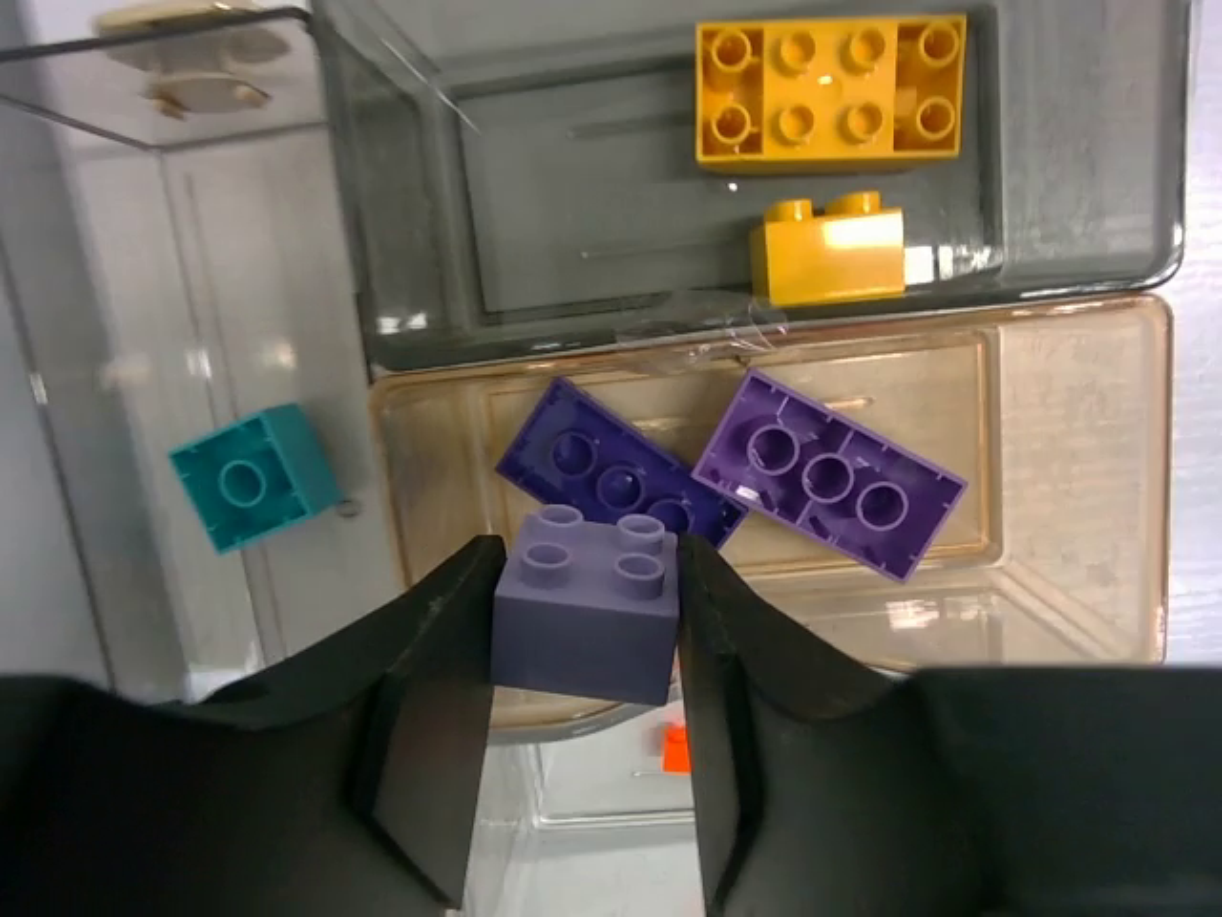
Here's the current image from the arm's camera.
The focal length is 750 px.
### If the lego at x=256, y=476 were picked up and set down at the yellow brick at x=837, y=256, which way would it have moved across the image: left or right?
A. right
B. left
A

### On the screen, to get to the lego at x=256, y=476, which vertical direction does the yellow brick at x=837, y=256 need to take?
A. down
B. up
A

### Given the location of the lego at x=256, y=476, what camera-frame translation (left/right, up/down, forward/back) would bring the purple brick at x=783, y=453 to it?
A. left by 14.3 cm / down by 0.6 cm / forward by 1.5 cm
B. right by 14.3 cm / down by 0.6 cm / forward by 1.5 cm
A

### Would the gripper, opening to 2 cm, be wide enough for the lego at x=256, y=476?
A. Yes
B. No
B

### If the gripper fingers can only open to 4.4 cm, is the purple brick at x=783, y=453 narrow enough to fit between them?
A. No
B. Yes
B

